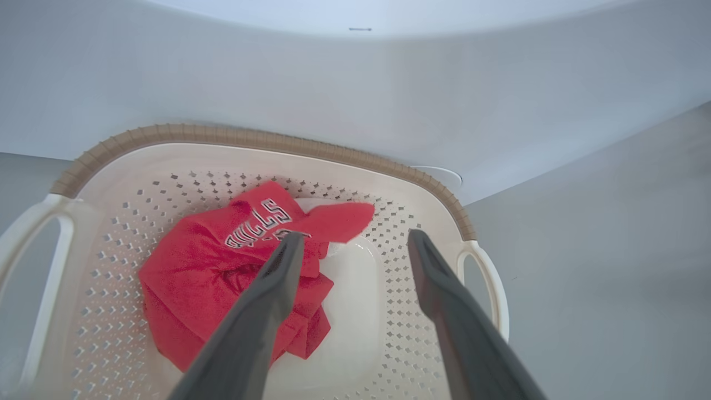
I'd like the distance from the camera to the spot at (131, 25). Tell me briefly.
Answer:
I'd estimate 115mm.
The spot at (369, 156) or the spot at (195, 110): which one is farther away from the camera? Tell me briefly.
Answer:
The spot at (369, 156) sits farther back.
How far is the spot at (335, 150) from me, looking through this camera? Tell me briefly.
Answer:
Somewhere near 194mm.
Estimate how far the spot at (228, 134) lies from the spot at (131, 25) in the physical scene. Tell me briefly.
Answer:
approx 72mm
Which one is closer up, the spot at (425, 18) or the spot at (411, 360)? Tell me briefly.
Answer:
The spot at (425, 18) sits closer.
What's the 3D distance the spot at (195, 110) to the spot at (335, 150)? Tell me briefly.
Answer:
approx 91mm
Compute the norm of the vector from the spot at (411, 360) to the spot at (425, 18). Tell me briefly.
Answer:
Straight line: 252mm.
